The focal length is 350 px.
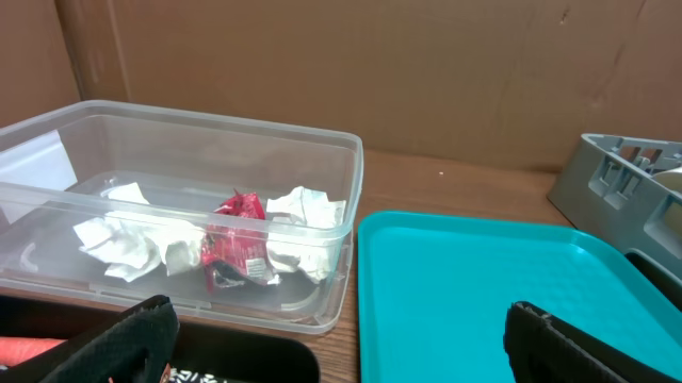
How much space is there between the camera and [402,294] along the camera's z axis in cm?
32.7

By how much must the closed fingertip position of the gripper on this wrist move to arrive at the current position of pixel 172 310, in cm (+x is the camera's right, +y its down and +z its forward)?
(-4.6, -0.1, -0.1)

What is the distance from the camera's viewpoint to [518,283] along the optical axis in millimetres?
352

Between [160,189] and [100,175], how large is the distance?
0.213 ft

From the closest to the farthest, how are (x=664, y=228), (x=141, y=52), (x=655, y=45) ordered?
1. (x=664, y=228)
2. (x=655, y=45)
3. (x=141, y=52)

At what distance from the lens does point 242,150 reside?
0.40 metres

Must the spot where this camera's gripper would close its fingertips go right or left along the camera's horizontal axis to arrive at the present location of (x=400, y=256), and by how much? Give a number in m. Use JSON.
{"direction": "right", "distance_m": 0.063}

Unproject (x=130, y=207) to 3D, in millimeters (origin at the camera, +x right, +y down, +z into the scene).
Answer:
(-151, 11, 245)

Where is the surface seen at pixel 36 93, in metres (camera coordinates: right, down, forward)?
(-0.507, -0.166, 0.568)

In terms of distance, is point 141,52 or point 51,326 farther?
point 141,52

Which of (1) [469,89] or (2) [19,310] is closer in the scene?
(2) [19,310]

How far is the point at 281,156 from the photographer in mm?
400

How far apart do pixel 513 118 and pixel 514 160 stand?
7.8 cm

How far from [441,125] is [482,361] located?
0.41 metres

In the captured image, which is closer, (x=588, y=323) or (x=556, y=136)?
(x=588, y=323)

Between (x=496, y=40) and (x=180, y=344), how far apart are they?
0.55m

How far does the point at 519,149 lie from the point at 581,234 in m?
0.22

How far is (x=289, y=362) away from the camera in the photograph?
8.73 inches

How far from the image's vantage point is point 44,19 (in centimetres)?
55.8

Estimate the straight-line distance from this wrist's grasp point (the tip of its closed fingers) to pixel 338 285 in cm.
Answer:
22.3

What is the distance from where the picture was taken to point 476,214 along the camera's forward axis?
0.47 m

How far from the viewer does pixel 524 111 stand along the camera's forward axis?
561 mm

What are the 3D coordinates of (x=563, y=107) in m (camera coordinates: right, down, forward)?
(0.356, -0.137, 0.552)

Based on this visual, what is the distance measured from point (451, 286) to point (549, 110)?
0.39m

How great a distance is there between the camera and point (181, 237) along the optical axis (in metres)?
0.27

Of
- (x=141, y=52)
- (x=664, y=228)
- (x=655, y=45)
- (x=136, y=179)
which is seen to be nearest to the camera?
(x=664, y=228)

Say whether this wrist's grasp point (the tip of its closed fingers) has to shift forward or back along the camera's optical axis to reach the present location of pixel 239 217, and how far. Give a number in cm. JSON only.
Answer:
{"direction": "forward", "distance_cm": 14.4}
